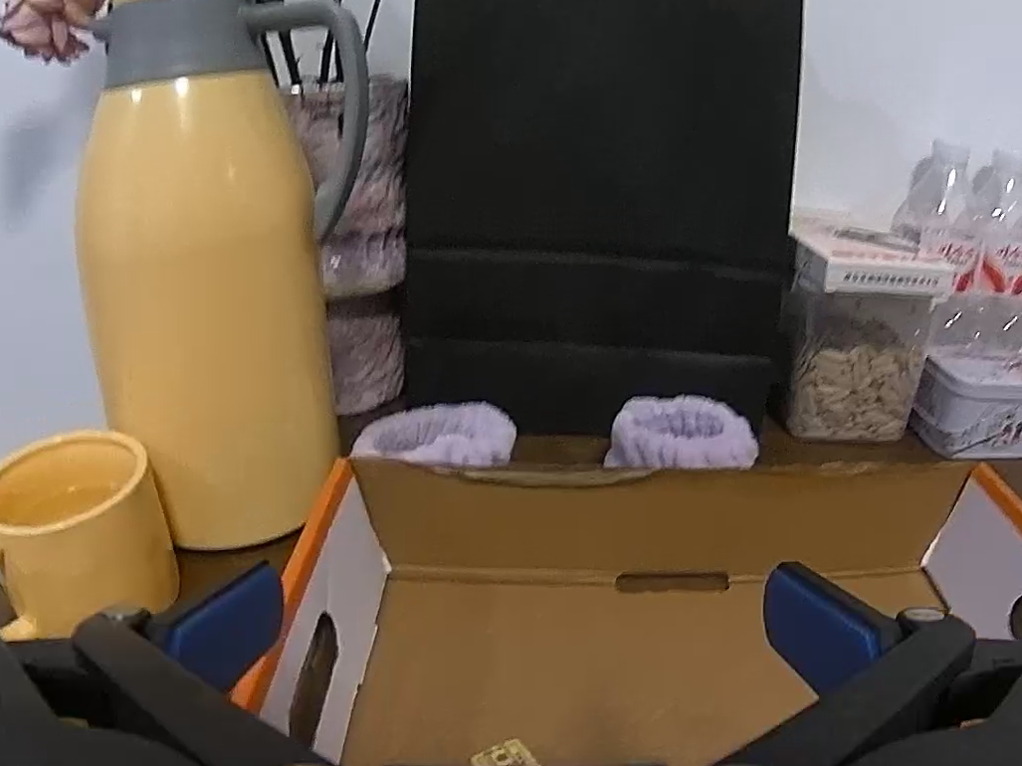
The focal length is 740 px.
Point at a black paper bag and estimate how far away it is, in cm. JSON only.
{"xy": [604, 116], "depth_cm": 44.6}
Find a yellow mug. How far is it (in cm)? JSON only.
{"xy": [74, 525], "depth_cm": 27.4}
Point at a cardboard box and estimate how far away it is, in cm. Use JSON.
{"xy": [582, 615], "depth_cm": 34.6}
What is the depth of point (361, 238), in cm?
48.0
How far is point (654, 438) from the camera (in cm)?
42.1
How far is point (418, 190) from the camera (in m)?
0.474
